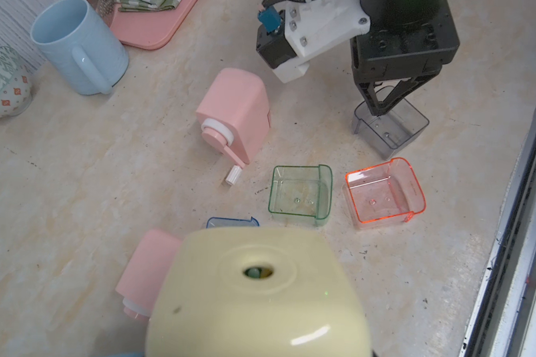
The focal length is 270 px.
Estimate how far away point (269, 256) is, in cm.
7.4
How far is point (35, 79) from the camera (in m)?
0.453
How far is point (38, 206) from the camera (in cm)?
34.5
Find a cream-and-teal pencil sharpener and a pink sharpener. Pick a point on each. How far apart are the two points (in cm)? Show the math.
Cream-and-teal pencil sharpener: pixel (259, 333), depth ~ 5.5 cm
Pink sharpener: pixel (139, 285), depth ~ 22.8 cm
Offset in the image plane ~ 11.0 cm
Depth offset = 22.8 - 5.5 = 17.3 cm
Straight-line distance = sqrt(offset in the image plane**2 + depth offset**2) = sqrt(11.0**2 + 17.3**2) = 20.5 cm
